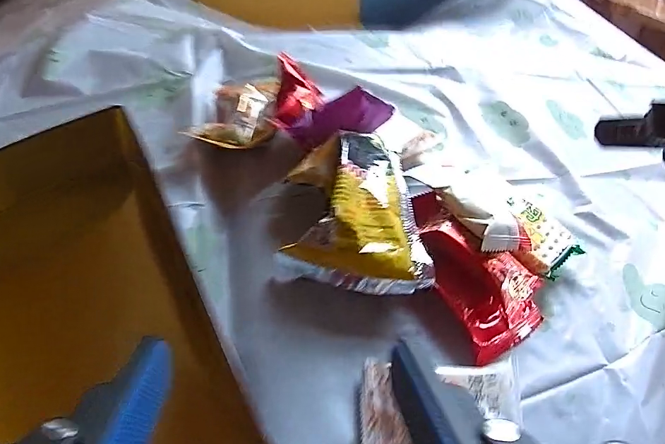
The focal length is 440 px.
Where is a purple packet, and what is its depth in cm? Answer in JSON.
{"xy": [356, 110], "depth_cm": 26.1}
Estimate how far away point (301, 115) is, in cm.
28.6
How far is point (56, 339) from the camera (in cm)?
22.2
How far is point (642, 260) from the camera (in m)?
0.253
